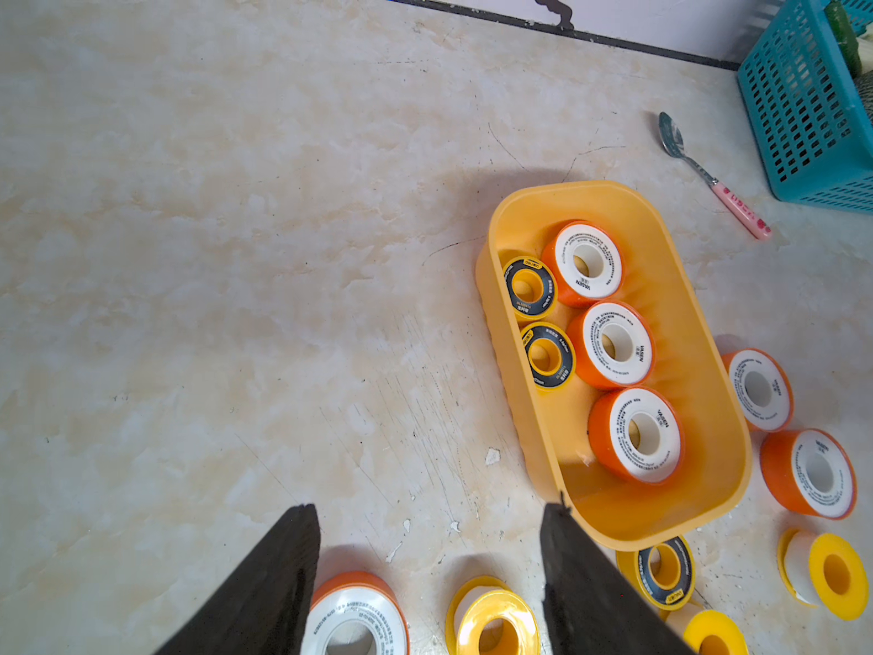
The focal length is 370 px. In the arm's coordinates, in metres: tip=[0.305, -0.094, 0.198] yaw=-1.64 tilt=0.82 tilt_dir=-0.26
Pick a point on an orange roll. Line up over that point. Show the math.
Orange roll: pixel (580, 256)
Where the gripper would land: (368, 480)
Gap right in the image: about 0.185 m
Gap up in the image: about 0.178 m
Image right, in the arm's axes = (cos(yaw), sin(yaw)) = (cos(-1.64), sin(-1.64)) = (-0.069, -0.998)
Image up, in the arm's axes = (-sin(yaw), cos(yaw)) = (0.998, -0.069)
Move = gap right * image right + gap up * image up = 0.185 * (-0.069, -0.998) + 0.178 * (0.998, -0.069) = (0.165, -0.197) m
Target = tip + move = (0.305, -0.094) + (0.165, -0.197) = (0.470, -0.291) m
Distance to move = sqrt(0.165^2 + (-0.197)^2) = 0.257 m
Lined up before moving (within 0.02 m)? 0.257 >= 0.02, so no
